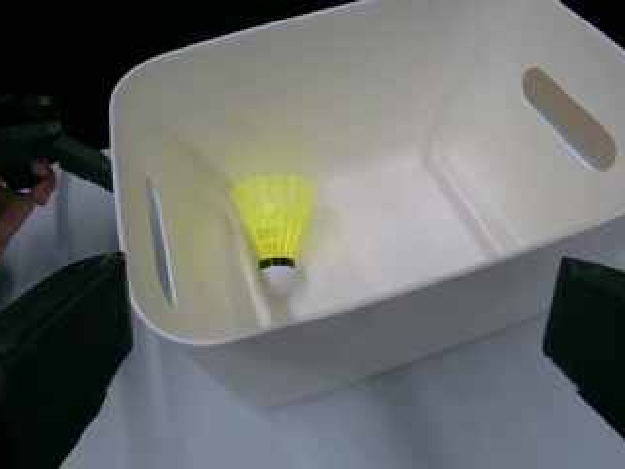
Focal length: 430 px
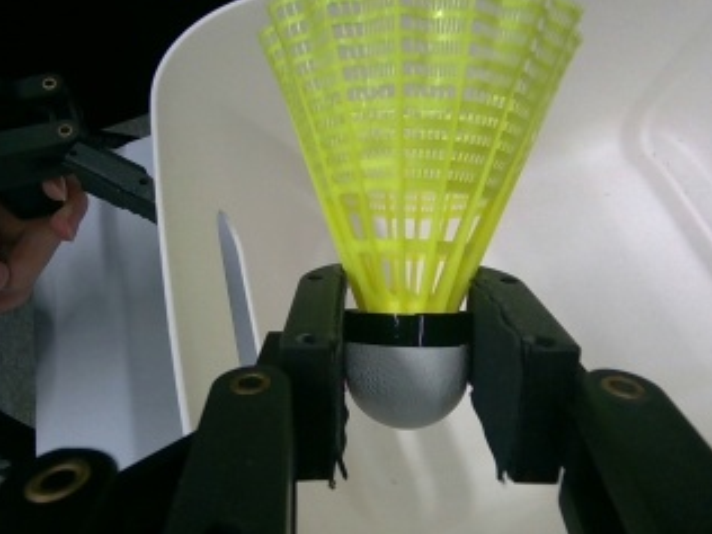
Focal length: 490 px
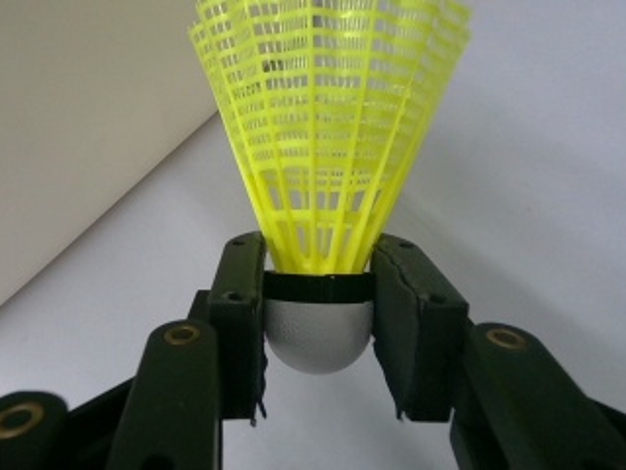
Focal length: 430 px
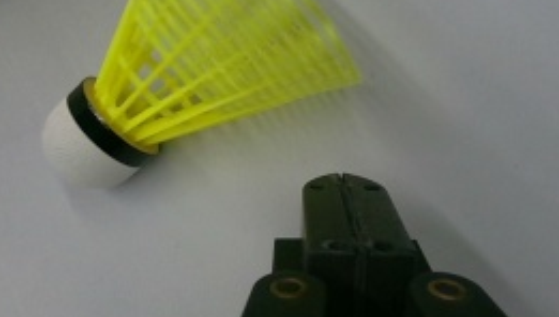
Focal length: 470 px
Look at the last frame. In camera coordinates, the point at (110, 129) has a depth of 13 cm.
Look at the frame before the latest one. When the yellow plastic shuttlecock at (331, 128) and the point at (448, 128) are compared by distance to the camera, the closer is the yellow plastic shuttlecock at (331, 128).
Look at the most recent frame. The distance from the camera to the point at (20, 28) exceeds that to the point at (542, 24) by 3 cm.
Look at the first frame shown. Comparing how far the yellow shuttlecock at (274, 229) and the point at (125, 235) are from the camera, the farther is the yellow shuttlecock at (274, 229).
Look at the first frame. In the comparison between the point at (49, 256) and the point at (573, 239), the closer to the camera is the point at (573, 239).
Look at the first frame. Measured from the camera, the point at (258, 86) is 28 cm away.
